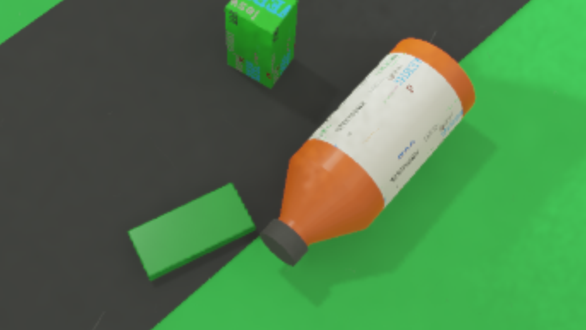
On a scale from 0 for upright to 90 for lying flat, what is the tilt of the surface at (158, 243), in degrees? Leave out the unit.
90

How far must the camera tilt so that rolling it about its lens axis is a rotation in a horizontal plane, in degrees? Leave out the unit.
23

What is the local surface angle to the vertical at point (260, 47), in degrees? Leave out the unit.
0

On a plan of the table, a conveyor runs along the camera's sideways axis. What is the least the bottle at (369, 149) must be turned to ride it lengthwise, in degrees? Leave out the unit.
50

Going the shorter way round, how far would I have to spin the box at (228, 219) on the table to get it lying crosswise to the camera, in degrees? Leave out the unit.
28

